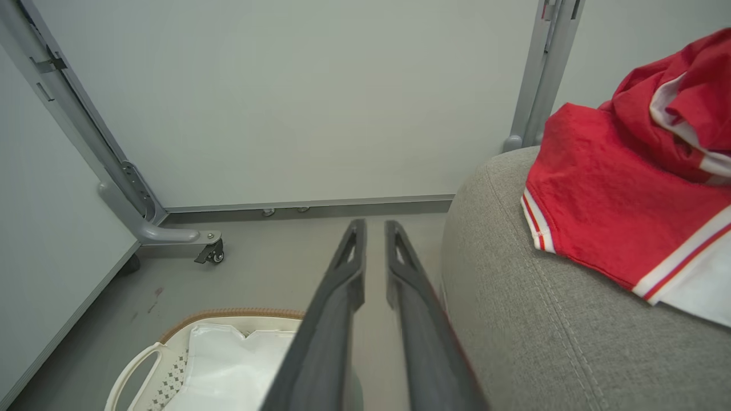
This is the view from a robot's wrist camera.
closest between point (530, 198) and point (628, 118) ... point (628, 118)
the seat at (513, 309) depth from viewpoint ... 24.3cm
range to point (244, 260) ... 73.0cm
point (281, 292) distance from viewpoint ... 63.8cm
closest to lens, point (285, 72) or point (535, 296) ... point (535, 296)
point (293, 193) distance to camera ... 76.0cm
